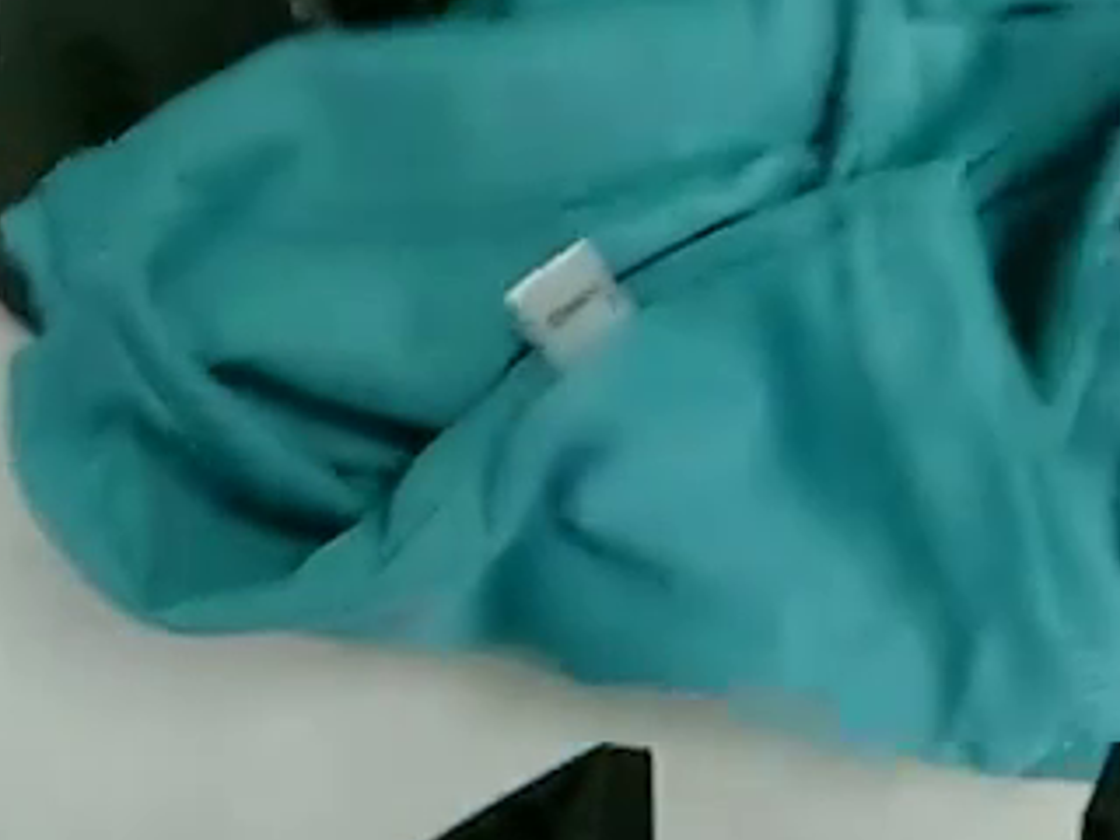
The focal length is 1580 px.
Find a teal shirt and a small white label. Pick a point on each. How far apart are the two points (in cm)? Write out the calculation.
Teal shirt: at (1044, 134), depth ≈ 22.3 cm
Small white label: at (568, 302), depth ≈ 22.8 cm
Offset across the image ≈ 7.1 cm
Depth offset = 22.8 - 22.3 = 0.5 cm
Distance = √(offset across the image² + depth offset²) = √(7.1² + 0.5²) = 7.1 cm
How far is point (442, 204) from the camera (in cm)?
23.6
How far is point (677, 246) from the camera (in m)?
0.231
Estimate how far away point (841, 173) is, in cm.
22.6
